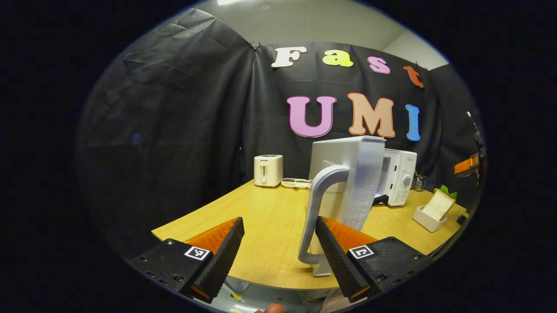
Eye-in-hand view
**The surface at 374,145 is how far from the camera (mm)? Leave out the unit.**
107

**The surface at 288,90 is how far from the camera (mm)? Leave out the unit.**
828

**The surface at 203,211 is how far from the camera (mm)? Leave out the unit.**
364

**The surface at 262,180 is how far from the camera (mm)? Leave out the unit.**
647

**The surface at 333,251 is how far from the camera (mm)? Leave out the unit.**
75

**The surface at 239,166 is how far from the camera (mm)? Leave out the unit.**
899

